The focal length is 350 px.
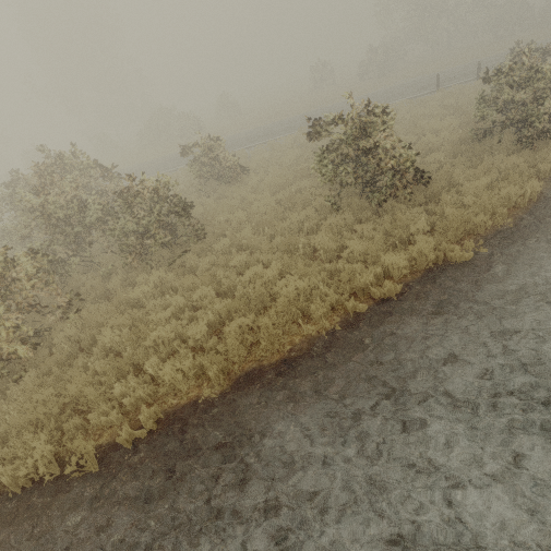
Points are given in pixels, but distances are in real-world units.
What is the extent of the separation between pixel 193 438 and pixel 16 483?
272 centimetres

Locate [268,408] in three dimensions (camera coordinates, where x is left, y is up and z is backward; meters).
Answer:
(0.10, -2.03, -5.30)

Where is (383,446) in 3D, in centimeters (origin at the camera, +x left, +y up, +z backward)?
(-137, -218, -444)

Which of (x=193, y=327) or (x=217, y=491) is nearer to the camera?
(x=217, y=491)

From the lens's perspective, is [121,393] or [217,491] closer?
[217,491]

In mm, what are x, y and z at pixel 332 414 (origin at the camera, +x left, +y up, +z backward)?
(-807, -1982, -4984)

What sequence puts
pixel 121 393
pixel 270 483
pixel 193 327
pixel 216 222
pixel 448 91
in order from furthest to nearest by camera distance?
pixel 448 91, pixel 216 222, pixel 193 327, pixel 121 393, pixel 270 483

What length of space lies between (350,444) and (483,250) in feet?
16.5

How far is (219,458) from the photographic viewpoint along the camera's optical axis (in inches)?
189

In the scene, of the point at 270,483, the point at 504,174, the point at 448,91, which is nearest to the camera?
the point at 270,483

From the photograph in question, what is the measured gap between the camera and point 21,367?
24.0 ft

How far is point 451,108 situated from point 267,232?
1219 centimetres

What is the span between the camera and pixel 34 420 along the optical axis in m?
5.57

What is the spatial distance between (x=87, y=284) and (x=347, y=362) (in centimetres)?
743

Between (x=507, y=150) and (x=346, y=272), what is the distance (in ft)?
25.3

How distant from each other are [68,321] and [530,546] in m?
8.90

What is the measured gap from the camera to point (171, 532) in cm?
415

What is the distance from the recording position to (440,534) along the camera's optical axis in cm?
358

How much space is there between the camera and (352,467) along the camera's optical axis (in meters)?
4.31

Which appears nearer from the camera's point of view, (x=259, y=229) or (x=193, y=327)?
(x=193, y=327)

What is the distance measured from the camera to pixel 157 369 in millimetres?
6324

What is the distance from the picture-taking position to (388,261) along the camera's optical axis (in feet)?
22.8
